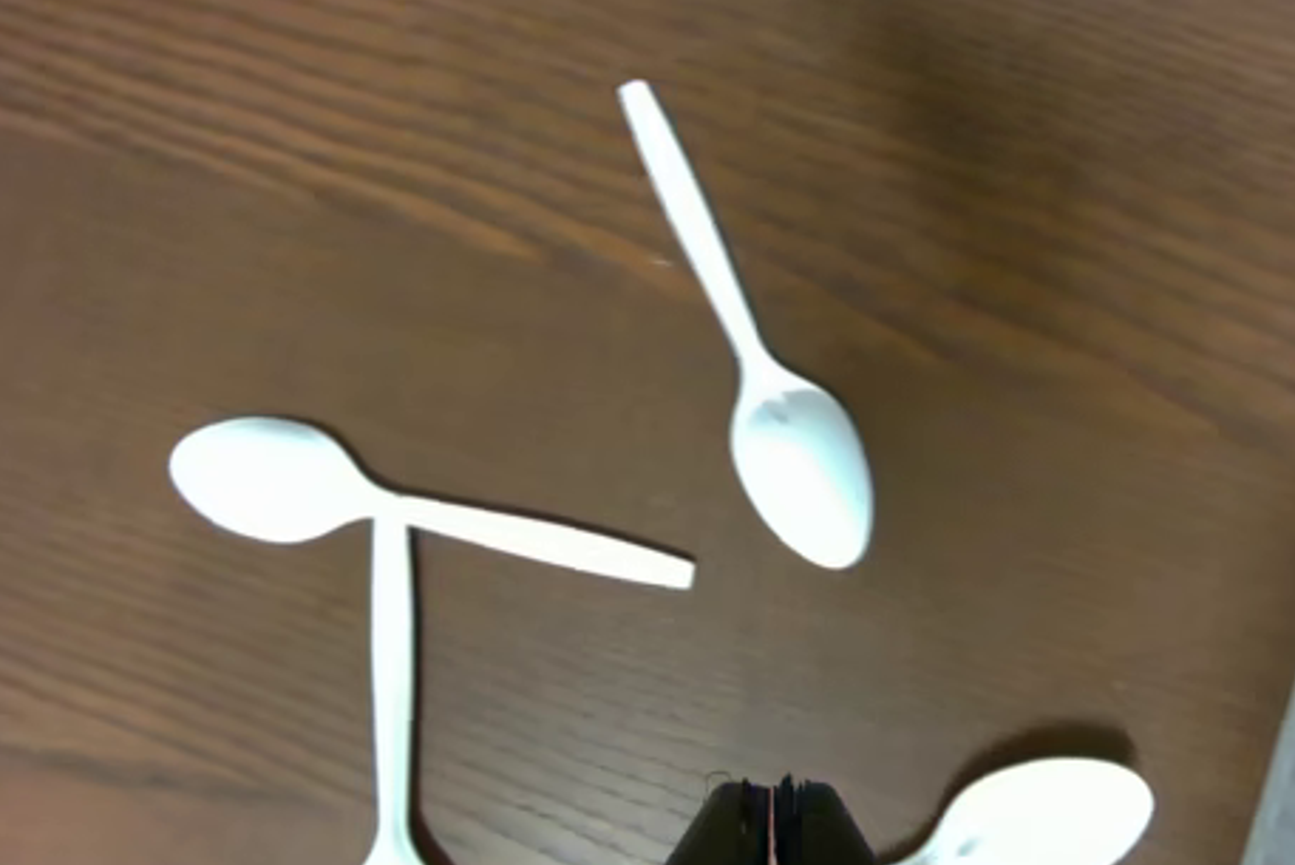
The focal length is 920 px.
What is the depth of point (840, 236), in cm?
29.5
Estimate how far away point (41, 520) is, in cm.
28.8
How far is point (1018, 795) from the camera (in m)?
0.266
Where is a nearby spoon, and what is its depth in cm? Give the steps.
Position in the image: (1027, 829)
Endpoints: (933, 830), (1146, 830)
Size in pixels = 1146 − 933 = 213 px
Real size ≈ 6.1 cm
Distance = focal length × real size / size in pixels = 920 × 6.1 / 213 = 26.3 cm
